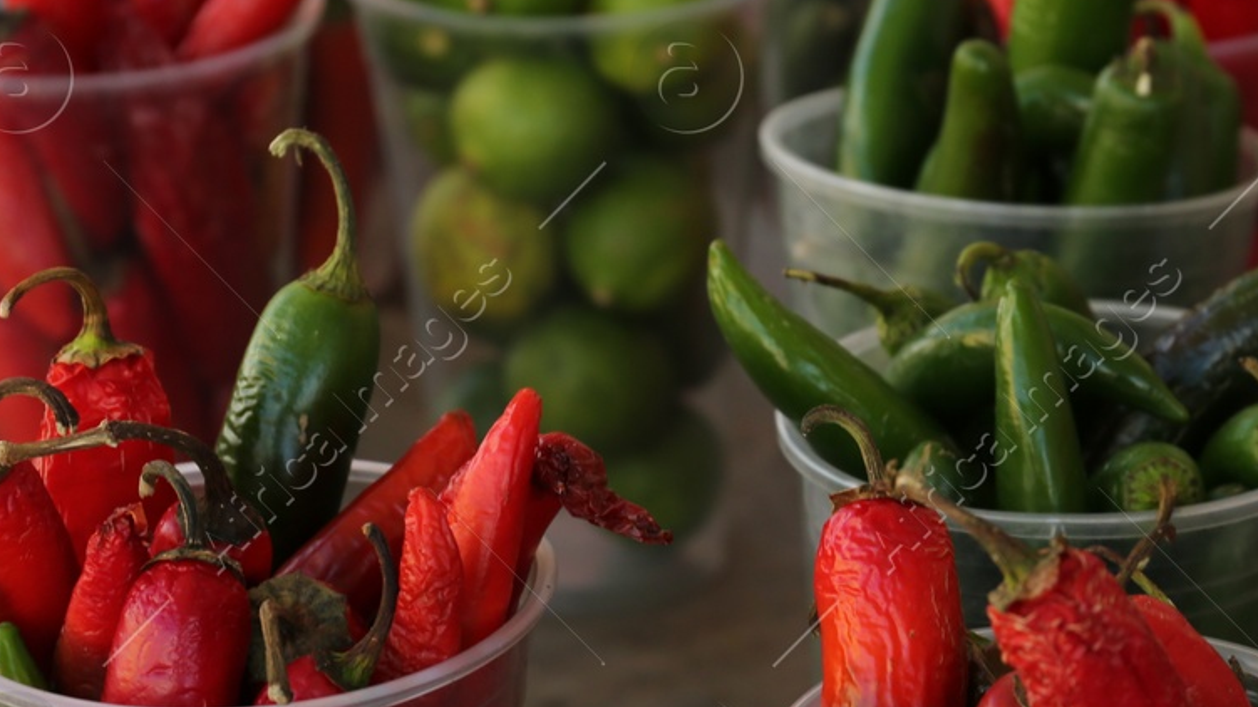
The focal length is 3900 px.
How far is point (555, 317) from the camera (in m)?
0.778
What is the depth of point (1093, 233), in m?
0.718
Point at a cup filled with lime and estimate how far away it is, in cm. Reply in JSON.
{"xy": [575, 158], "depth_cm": 76.9}
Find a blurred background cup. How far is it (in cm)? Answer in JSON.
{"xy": [91, 208], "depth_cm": 75.1}
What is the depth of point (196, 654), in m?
0.584
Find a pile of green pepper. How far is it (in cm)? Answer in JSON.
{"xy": [1061, 382], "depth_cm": 62.8}
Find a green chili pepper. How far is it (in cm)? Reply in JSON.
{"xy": [305, 381], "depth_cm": 61.9}
